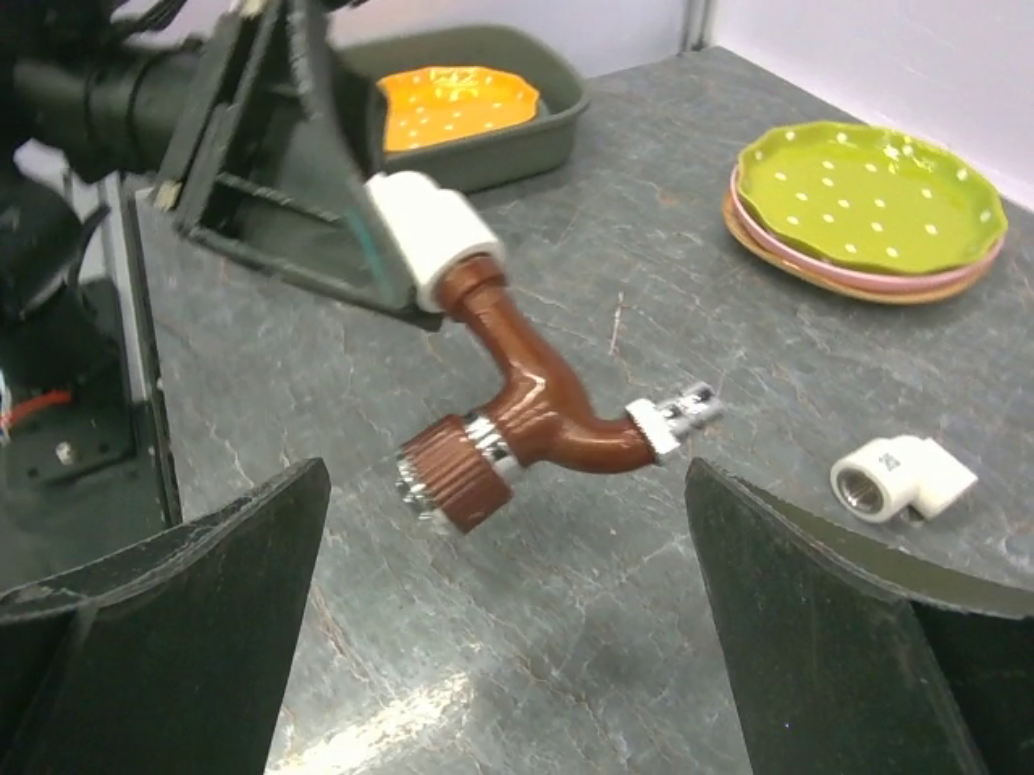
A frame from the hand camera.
Input: For my lab report, what is the width of the fitting at (892, 475)? (in inches) Use a full sentence.
Output: A gripper closing on the fitting at (892, 475) needs an opening of about 1.5 inches.
Input: Which is nearest the camera out of the fitting at (892, 475) and the reddish-brown faucet? Use a full sentence.
Output: When the fitting at (892, 475) and the reddish-brown faucet are compared by distance to the camera, the closer is the reddish-brown faucet.
Input: Please compute the straight-line distance between the reddish-brown faucet at (458, 467) and the fitting at (892, 475). (in inches) Use a full sentence.
Output: The fitting at (892, 475) lies at a distance from the reddish-brown faucet at (458, 467) of about 9.9 inches.
